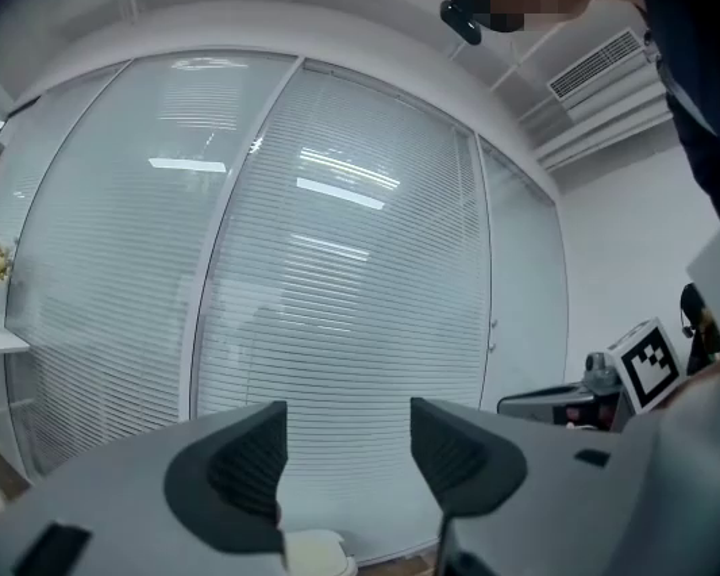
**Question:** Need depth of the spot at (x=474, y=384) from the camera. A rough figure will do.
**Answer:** 69 centimeters

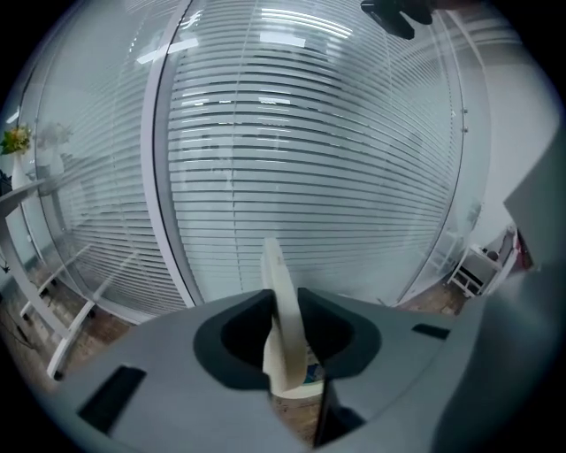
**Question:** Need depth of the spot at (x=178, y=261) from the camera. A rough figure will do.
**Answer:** 26 centimeters

